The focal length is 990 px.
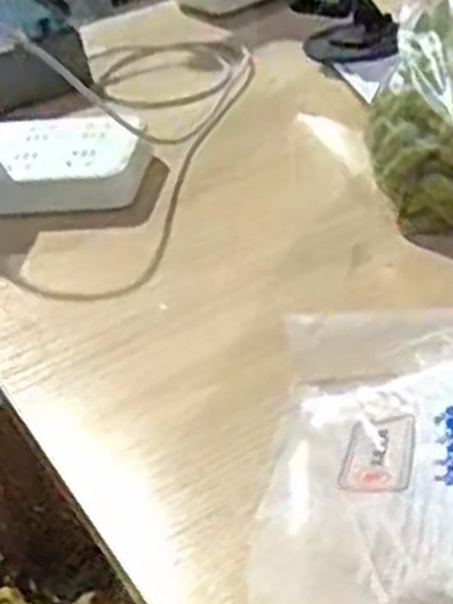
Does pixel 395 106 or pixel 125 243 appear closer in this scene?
pixel 395 106

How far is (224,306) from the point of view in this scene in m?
0.60

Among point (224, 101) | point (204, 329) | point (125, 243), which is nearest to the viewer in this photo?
point (204, 329)

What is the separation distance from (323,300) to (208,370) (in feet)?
0.27

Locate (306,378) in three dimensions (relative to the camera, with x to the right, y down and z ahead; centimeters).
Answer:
(4.3, 4.0, 52.3)

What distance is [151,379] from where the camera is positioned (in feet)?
1.81

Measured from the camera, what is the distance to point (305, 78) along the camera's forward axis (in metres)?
0.84

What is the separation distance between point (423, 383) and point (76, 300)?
24.4cm

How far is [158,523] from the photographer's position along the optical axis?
459 mm

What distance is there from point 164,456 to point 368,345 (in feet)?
0.39

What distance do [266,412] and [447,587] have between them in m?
0.15

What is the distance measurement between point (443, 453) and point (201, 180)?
35.5 cm

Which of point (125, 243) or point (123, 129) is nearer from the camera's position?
point (125, 243)

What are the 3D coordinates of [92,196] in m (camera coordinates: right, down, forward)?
(-0.092, -0.072, 0.721)

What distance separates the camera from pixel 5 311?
2.067ft

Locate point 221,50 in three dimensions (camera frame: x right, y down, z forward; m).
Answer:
(-0.002, -0.225, 0.929)

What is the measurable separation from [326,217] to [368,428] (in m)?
0.23

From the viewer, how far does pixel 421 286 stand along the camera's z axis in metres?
0.59

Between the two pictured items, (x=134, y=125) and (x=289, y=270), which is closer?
(x=289, y=270)

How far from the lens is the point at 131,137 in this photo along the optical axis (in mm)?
750

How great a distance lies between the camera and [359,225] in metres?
0.64

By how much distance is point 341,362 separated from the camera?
1.700ft

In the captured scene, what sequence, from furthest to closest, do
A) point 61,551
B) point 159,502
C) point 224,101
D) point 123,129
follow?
1. point 61,551
2. point 224,101
3. point 123,129
4. point 159,502
